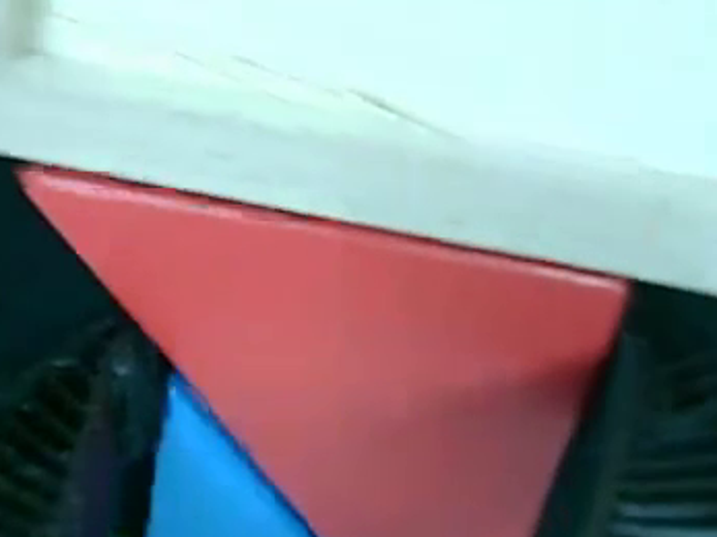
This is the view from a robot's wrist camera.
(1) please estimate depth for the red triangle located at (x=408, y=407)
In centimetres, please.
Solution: Estimated at 12.6 cm.
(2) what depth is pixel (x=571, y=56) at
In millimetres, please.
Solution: Looks like 103 mm.
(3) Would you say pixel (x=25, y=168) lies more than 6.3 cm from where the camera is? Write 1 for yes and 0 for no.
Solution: 1
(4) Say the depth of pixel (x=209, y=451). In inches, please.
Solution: Looks like 5.0 in.
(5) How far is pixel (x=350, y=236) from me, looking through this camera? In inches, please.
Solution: 4.4 in, roughly.
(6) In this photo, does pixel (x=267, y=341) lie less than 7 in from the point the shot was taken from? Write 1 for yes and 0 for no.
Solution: 1
